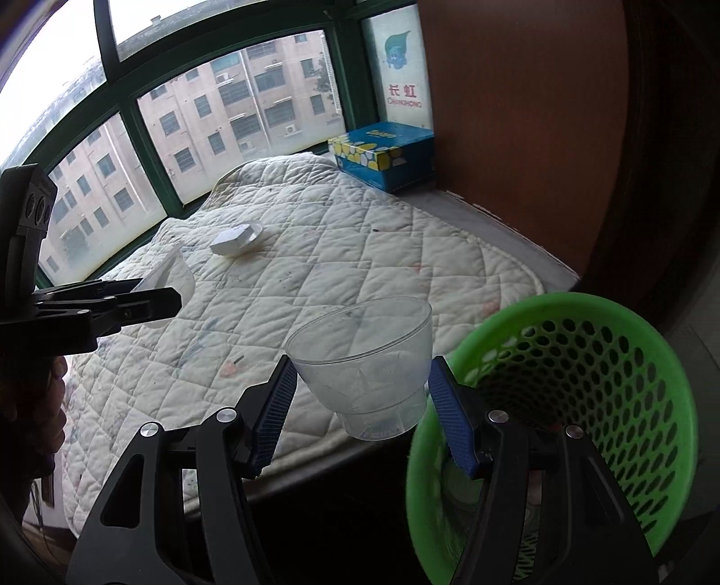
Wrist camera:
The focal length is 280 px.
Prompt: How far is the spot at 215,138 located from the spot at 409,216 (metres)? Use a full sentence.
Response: The spot at 215,138 and the spot at 409,216 are 0.616 metres apart.

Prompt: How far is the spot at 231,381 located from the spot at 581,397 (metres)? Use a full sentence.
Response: The spot at 231,381 and the spot at 581,397 are 0.407 metres apart.

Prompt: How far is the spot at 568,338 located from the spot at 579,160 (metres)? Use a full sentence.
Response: The spot at 568,338 and the spot at 579,160 are 0.186 metres apart.

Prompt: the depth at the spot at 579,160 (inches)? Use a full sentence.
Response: The camera is separated from the spot at 579,160 by 7.9 inches.

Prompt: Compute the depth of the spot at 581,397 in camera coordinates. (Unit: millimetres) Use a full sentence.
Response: Relative to the camera, the spot at 581,397 sits at a depth of 237 millimetres.

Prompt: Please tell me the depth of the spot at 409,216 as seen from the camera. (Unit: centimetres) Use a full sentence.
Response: The z-distance from the camera to the spot at 409,216 is 40.7 centimetres.

